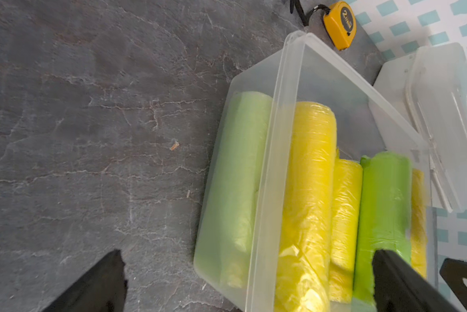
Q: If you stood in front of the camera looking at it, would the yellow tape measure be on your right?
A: no
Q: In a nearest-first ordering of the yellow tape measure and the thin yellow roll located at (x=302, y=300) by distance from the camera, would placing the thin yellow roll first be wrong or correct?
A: correct
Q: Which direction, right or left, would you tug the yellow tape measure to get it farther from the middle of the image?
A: right
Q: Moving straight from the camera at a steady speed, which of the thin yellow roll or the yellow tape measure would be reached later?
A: the yellow tape measure
